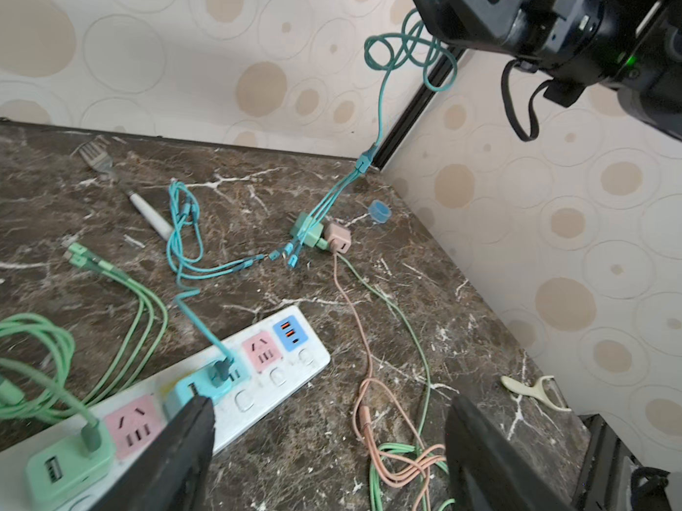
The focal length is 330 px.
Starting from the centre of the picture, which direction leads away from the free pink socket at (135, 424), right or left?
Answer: right
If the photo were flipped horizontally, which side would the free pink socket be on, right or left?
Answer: right
